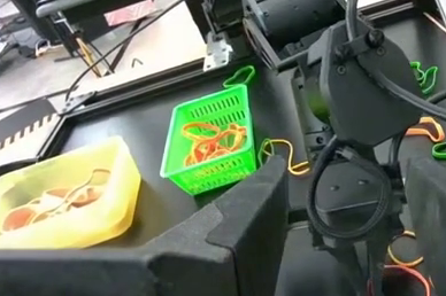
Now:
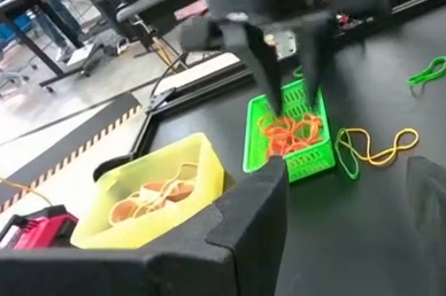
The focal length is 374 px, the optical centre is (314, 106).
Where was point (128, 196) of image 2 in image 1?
[26, 203]
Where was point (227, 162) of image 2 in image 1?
[144, 167]
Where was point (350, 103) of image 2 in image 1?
[275, 116]
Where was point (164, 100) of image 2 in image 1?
[82, 103]
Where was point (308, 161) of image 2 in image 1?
[229, 168]
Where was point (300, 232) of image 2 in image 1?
hidden
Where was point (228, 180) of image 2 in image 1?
[144, 186]
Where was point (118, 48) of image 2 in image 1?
[37, 50]
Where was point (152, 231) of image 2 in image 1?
[50, 239]
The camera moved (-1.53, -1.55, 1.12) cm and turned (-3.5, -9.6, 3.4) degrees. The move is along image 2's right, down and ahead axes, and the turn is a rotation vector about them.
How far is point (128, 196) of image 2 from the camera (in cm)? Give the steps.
In image 1: (26, 203)
Lens distortion: too large to triangulate
Estimated depth ≈ 56.5 cm
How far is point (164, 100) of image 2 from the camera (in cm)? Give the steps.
In image 1: (82, 103)
Lens distortion: small
Corrected for the turn = (82, 103) rotated by (3.5, 9.6, -3.4) degrees = (161, 92)
Disparity in y = 92 − 100 = -8 px, too small to triangulate
Estimated depth ≈ 79.1 cm
